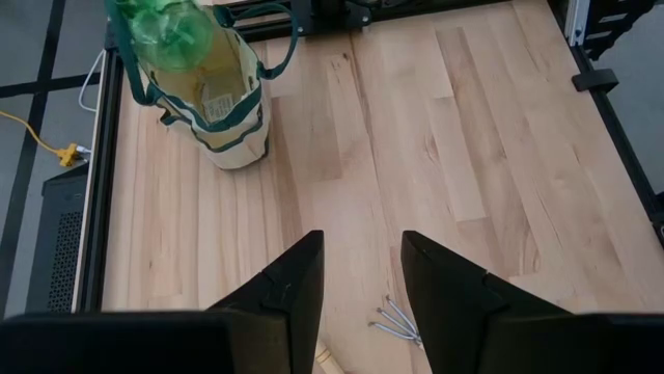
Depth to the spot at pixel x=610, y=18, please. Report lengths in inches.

23.9 in.

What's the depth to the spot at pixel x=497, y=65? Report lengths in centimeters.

51.7 cm.

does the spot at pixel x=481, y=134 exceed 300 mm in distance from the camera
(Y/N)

Y.

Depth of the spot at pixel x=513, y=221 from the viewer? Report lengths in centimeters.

43.8 cm.

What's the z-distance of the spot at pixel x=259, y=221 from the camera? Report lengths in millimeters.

462 mm.

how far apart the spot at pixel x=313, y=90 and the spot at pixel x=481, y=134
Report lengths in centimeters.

26.0 cm.

